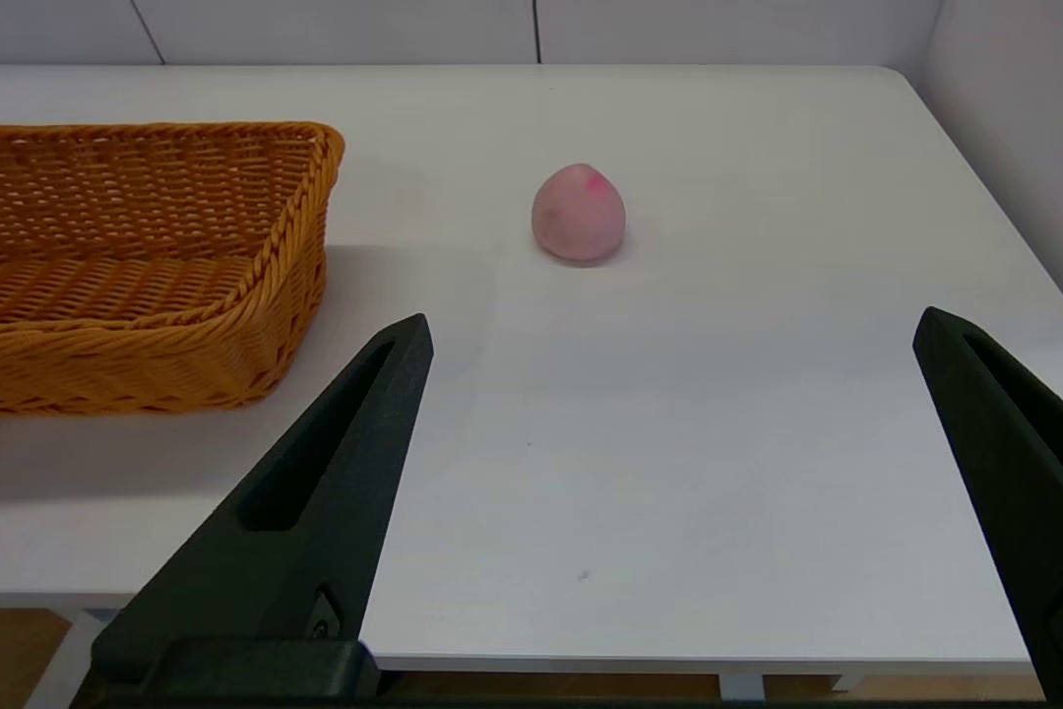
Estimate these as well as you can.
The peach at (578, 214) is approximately 6.0 centimeters in width.
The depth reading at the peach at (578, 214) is 39.1 centimeters.
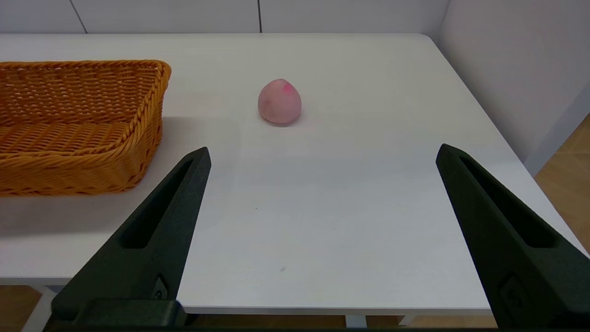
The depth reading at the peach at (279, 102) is 39.4 centimeters.
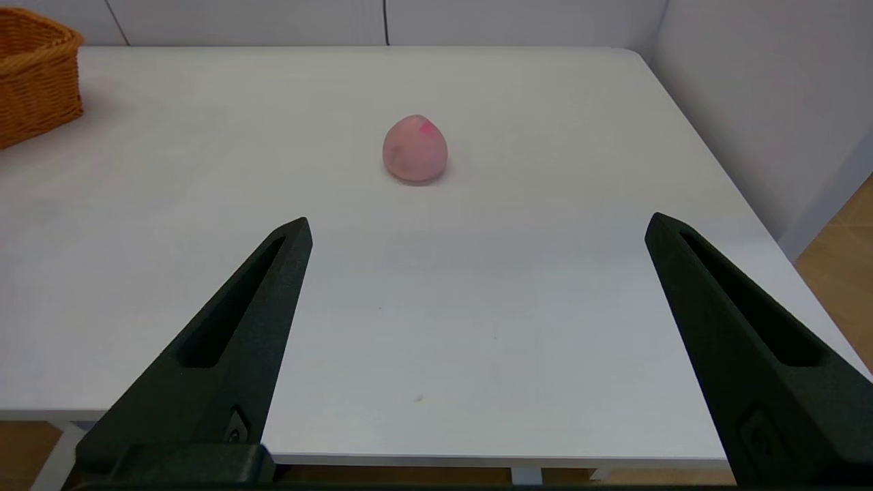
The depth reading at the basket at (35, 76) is 44.9 centimeters.
